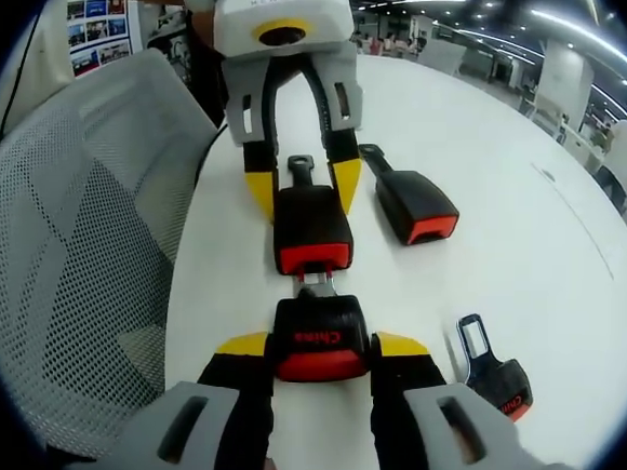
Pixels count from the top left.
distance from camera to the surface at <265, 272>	162 mm
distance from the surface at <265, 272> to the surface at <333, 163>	93 mm
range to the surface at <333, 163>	158 mm
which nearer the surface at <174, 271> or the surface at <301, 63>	the surface at <301, 63>
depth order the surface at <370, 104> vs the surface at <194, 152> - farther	the surface at <370, 104>
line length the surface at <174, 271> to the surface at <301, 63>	182 mm
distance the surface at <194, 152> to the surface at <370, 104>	325 mm
